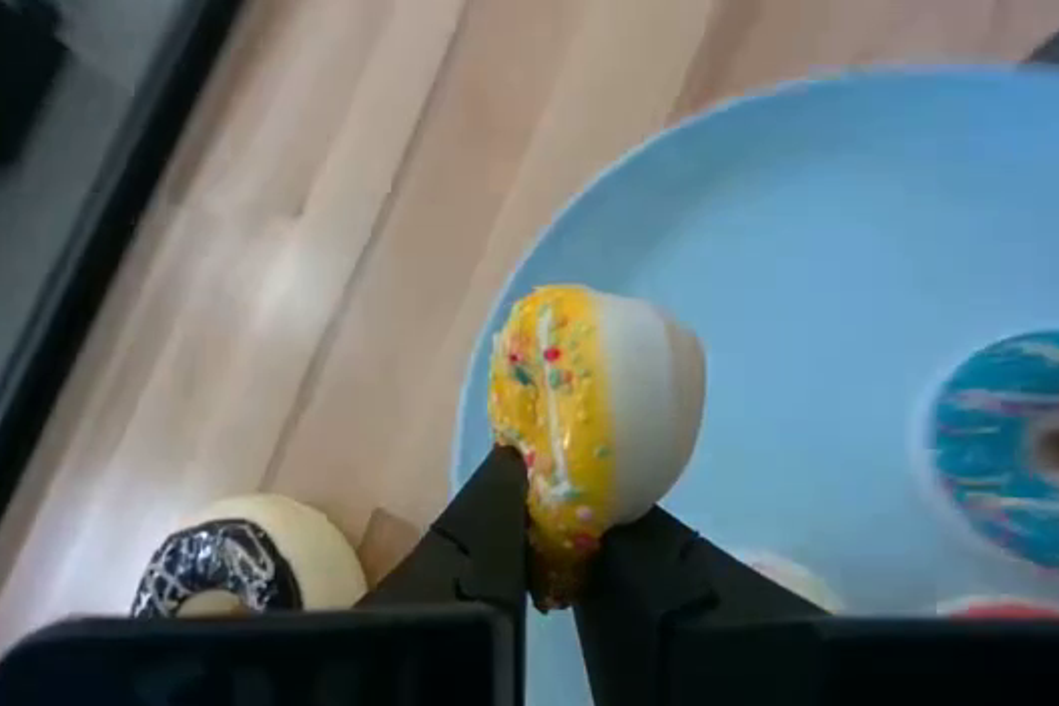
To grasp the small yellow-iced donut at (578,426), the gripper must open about 2.5 centimeters.
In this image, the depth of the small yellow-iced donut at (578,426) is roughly 7.9 centimeters.
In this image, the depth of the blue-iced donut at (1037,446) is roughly 12.8 centimeters.
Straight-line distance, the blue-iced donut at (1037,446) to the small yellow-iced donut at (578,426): 11.1 centimeters.
